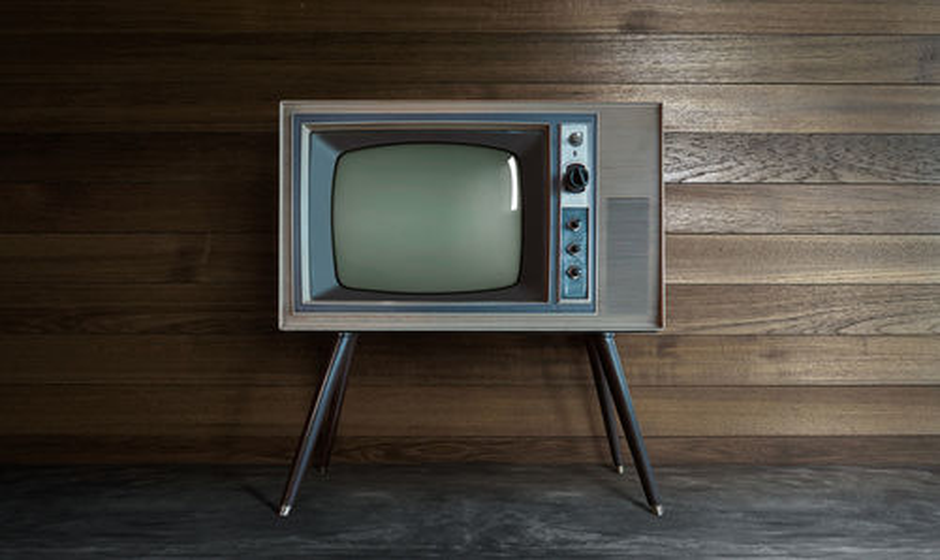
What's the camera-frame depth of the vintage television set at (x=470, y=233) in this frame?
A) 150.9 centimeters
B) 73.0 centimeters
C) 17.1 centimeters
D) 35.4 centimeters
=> A) 150.9 centimeters
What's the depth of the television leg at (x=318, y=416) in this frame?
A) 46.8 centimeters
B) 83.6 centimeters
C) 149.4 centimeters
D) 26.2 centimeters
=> C) 149.4 centimeters
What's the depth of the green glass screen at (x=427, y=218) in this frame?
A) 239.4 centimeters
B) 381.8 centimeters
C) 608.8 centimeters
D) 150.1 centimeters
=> D) 150.1 centimeters
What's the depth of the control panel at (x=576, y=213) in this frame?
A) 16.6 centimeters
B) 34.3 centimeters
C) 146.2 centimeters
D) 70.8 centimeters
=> C) 146.2 centimeters
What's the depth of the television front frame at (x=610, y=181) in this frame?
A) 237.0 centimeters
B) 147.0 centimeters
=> B) 147.0 centimeters
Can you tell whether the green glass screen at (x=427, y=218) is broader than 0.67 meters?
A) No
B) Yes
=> A) No
